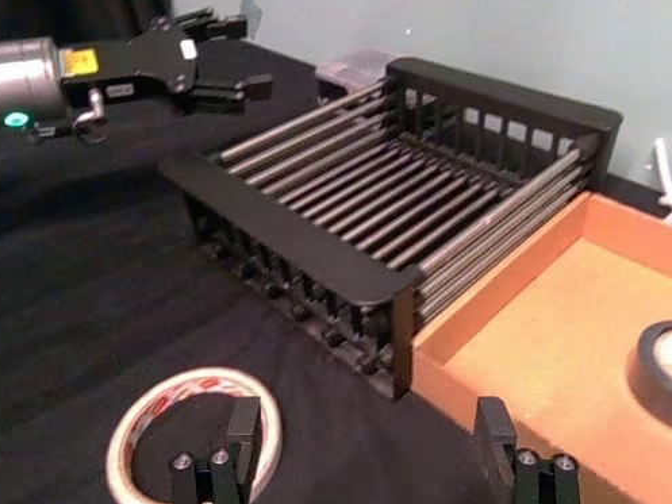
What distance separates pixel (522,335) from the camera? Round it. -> Pixel (522,335) sits about 33 cm away.
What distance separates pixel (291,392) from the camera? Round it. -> Pixel (291,392) sits about 32 cm away.
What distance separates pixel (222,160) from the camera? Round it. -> Pixel (222,160) sits about 40 cm away.
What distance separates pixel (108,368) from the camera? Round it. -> Pixel (108,368) sits about 35 cm away.
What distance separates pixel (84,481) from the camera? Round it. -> Pixel (84,481) sits about 28 cm away.
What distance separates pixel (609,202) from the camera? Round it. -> Pixel (609,202) sits about 37 cm away.
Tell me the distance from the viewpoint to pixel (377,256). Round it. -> Looks like 39 cm.
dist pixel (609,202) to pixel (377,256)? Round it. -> Close to 17 cm.
